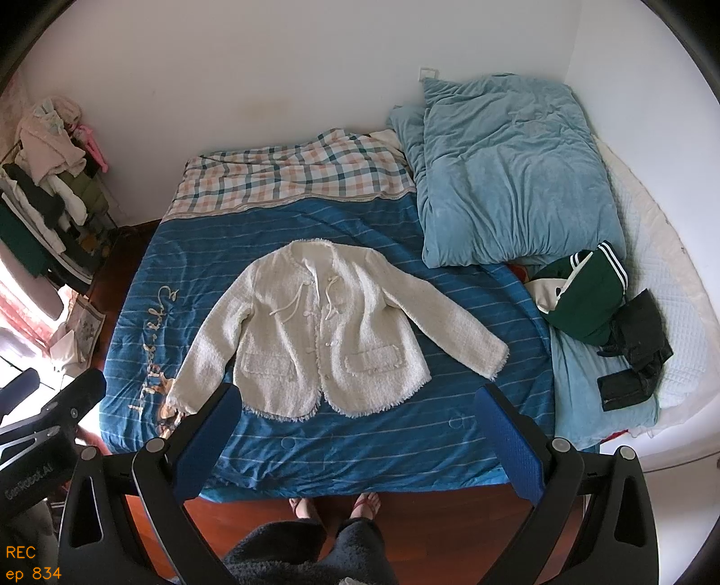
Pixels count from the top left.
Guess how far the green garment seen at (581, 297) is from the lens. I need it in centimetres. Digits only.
61.2
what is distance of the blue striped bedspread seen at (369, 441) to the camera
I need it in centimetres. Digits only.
57.0
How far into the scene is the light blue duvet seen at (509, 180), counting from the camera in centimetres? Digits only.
75.0
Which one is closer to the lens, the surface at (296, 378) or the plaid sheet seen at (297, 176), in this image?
surface at (296, 378)
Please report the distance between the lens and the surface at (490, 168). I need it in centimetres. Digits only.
79.4
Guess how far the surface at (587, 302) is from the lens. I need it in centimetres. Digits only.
59.9
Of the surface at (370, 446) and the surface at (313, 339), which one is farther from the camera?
surface at (313, 339)
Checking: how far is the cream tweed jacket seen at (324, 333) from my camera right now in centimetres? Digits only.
71.5
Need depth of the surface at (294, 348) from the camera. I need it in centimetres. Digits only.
69.2
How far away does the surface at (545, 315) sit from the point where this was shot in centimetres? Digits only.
69.6
